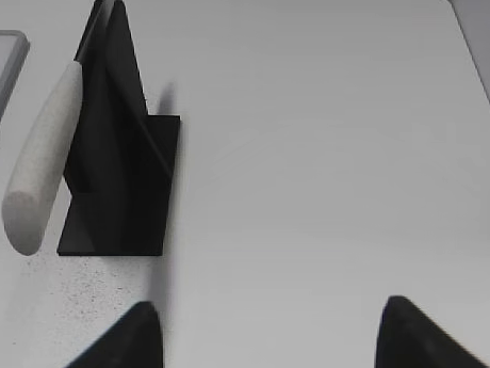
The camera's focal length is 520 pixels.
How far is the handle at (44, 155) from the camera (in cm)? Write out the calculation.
True size ≈ 2.2 cm
Endpoints: (22, 149), (65, 162)
Size in the image = √((65 − 22)² + (162 − 149)²) = 45 px
Depth = focal length × true size ÷ size in the image = 520 × 2.2 ÷ 45 = 25.4 cm
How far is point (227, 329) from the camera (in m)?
0.367
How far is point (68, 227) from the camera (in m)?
0.409
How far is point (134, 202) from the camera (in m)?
0.423
